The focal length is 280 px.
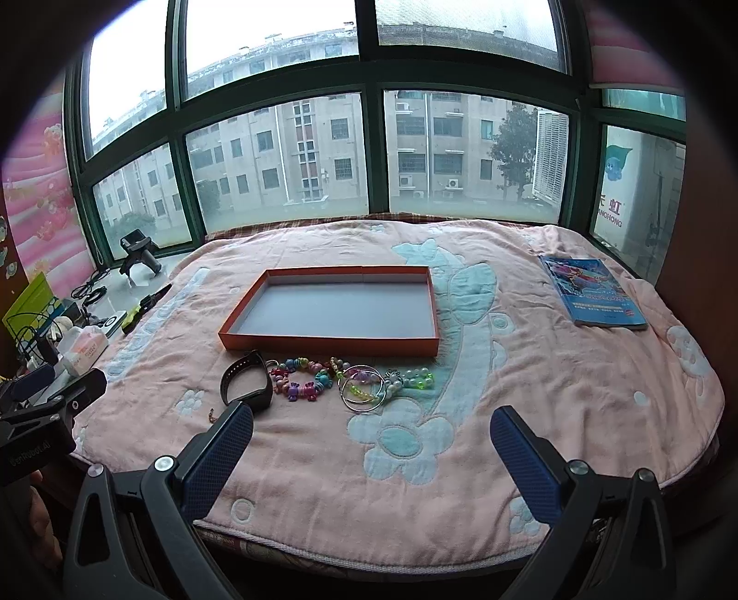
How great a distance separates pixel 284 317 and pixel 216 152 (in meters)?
0.65

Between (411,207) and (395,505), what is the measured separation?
74.1 cm

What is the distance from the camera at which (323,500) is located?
0.665 ft

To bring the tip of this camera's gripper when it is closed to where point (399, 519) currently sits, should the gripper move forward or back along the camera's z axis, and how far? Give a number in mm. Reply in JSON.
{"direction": "forward", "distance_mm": 55}

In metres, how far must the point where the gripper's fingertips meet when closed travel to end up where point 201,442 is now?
0.08

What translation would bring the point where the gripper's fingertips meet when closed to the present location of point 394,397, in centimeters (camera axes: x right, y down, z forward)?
(2.5, 4.7, 16.8)

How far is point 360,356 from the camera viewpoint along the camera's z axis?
34.9cm

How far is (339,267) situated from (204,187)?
2.062ft

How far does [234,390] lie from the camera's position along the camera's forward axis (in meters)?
0.31

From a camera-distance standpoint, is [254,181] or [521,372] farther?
[254,181]

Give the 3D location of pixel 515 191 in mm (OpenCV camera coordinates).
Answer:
(430, -378, 702)

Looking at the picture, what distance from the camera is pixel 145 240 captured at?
688 mm

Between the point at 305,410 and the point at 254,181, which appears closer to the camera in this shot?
the point at 305,410

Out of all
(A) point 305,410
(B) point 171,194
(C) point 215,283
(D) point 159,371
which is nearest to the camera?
(A) point 305,410

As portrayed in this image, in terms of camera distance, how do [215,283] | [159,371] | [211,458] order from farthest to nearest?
[215,283] > [159,371] > [211,458]

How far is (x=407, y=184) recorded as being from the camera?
2.360 feet

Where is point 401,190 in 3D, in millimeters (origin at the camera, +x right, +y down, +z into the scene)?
(87, -358, 732)

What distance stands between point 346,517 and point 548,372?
27.6 cm

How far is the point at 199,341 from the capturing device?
395 mm

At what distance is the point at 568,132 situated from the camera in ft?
1.81

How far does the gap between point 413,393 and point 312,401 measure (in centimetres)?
11.1

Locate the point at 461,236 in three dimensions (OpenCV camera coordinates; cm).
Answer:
(22.4, -20.2, 64.8)

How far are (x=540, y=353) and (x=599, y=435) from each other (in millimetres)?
139

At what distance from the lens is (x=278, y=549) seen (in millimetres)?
164

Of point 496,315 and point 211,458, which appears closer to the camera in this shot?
point 211,458

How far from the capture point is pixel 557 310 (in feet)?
1.27

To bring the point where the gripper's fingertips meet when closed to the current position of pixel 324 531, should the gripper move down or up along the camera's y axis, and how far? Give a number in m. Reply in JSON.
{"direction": "down", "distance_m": 0.133}
